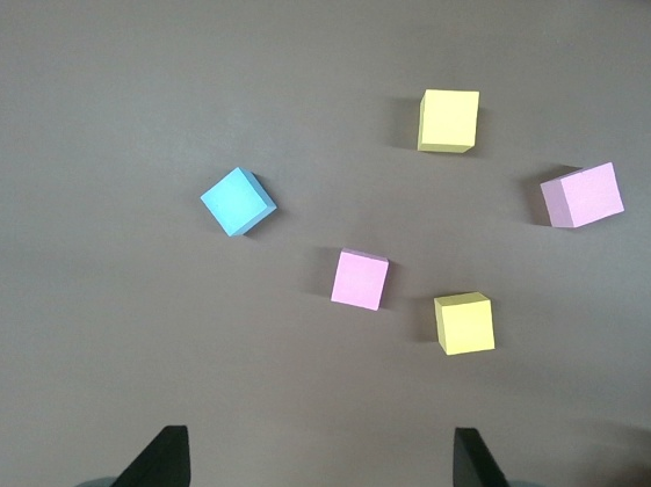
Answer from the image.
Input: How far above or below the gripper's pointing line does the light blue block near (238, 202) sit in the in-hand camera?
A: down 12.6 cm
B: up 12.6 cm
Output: B
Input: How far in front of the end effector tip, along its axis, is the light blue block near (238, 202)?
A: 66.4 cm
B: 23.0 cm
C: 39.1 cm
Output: C
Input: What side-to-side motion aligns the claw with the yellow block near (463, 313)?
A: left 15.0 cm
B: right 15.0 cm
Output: B
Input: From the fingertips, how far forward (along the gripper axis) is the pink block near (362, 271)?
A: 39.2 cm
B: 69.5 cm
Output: A
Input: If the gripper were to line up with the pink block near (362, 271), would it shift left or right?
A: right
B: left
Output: A
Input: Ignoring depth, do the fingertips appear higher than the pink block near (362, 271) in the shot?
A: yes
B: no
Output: B
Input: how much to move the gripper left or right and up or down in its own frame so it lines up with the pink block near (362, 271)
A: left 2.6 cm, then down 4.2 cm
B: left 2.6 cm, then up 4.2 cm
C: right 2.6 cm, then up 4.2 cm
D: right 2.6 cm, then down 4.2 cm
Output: C
